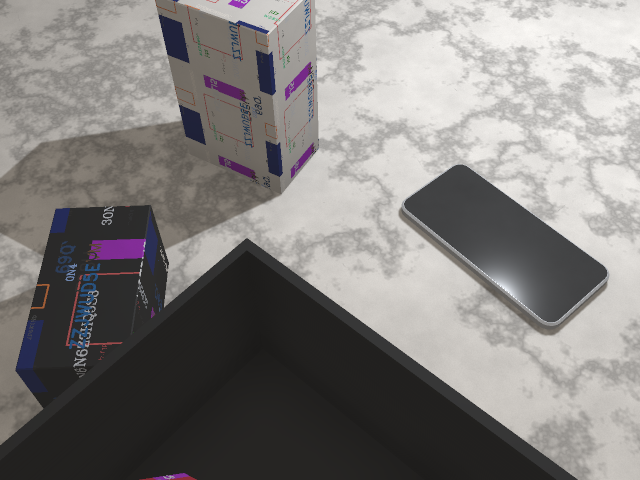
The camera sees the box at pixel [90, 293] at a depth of 18.5 in.
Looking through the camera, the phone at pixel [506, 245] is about 22.3 in away.
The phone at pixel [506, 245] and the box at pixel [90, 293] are 12.2 in apart.
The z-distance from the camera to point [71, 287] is 18.6 in.
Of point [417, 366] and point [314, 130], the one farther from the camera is point [314, 130].
